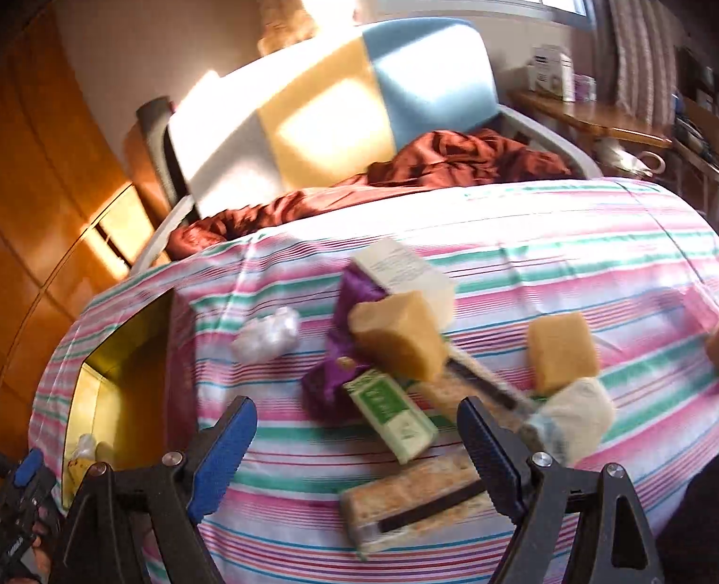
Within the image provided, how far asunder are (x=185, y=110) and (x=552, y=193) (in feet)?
3.699

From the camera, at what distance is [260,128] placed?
2.638ft

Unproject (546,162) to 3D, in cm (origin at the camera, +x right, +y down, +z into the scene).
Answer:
(39.7, -28.6, 48.1)

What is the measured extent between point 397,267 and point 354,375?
0.337ft

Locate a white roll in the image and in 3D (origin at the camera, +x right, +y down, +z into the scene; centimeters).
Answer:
(575,413), at (13.4, 7.1, 13.0)

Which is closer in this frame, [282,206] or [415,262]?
[415,262]

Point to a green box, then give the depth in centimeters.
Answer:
(391,413), 18.8 centimeters

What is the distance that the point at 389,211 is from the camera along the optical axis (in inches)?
16.30

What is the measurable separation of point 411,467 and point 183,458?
0.169 meters

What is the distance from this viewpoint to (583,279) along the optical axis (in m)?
0.253

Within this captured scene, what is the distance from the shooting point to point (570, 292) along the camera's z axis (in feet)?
0.814

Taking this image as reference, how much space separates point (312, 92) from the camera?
737 mm

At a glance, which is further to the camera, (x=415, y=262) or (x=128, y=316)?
(x=128, y=316)

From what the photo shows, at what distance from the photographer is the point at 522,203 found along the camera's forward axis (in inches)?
14.27

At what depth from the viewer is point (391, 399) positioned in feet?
0.640

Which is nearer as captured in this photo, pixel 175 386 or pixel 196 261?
pixel 175 386

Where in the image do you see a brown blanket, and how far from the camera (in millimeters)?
(433,162), 517 millimeters

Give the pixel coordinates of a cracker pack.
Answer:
(410,502)

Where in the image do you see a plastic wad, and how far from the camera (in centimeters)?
(268, 335), 25.7 centimeters

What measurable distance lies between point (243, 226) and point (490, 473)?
0.560 m

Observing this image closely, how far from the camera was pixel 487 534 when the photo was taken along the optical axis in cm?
13.0

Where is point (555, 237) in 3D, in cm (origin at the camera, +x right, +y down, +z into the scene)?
(24.9, -7.5, 30.4)

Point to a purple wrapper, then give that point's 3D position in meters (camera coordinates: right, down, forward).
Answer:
(334, 365), at (-0.019, 0.057, 0.220)
